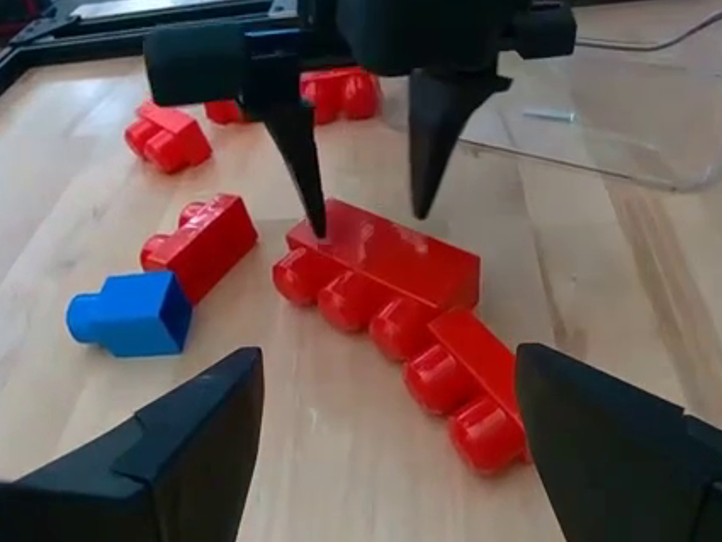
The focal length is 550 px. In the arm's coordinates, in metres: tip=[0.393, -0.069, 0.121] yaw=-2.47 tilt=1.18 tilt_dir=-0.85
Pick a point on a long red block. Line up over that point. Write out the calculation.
Long red block: pixel (384, 276)
Spot straight below the gripper: below the image
Error right in the image ≈ 0.001 m
Error up in the image ≈ 0.127 m
Image right, in the arm's axes = (cos(yaw), sin(yaw)) = (cos(-2.47), sin(-2.47)) = (-0.783, -0.622)
Image up, in the arm's axes = (-sin(yaw), cos(yaw)) = (0.622, -0.783)
Move = error right × image right + error up × image up = 0.001 × (-0.783, -0.622) + 0.127 × (0.622, -0.783) = (0.078, -0.100) m
New position = tip + move = (0.393, -0.069) + (0.078, -0.100) = (0.471, -0.169) m
Length of the move = √(0.078² + (-0.100)²) = 0.127 m
Lined up to begin with (within 0.02 m)? 0.127 ≥ 0.02, so no
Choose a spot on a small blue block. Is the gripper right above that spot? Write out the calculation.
Small blue block: pixel (131, 318)
Spot straight below the gripper: below the image
Error right in the image ≈ -0.123 m
Error up in the image ≈ 0.120 m
Image right, in the arm's axes = (cos(yaw), sin(yaw)) = (cos(-2.47), sin(-2.47)) = (-0.783, -0.622)
Image up, in the arm's axes = (-sin(yaw), cos(yaw)) = (0.622, -0.783)
Move = error right × image right + error up × image up = -0.123 × (-0.783, -0.622) + 0.120 × (0.622, -0.783) = (0.171, -0.017) m
New position = tip + move = (0.393, -0.069) + (0.171, -0.017) = (0.564, -0.086) m
Length of the move = √(0.171² + (-0.017)²) = 0.172 m
Lined up (within 0.02 m)? 0.172 ≥ 0.02, so no
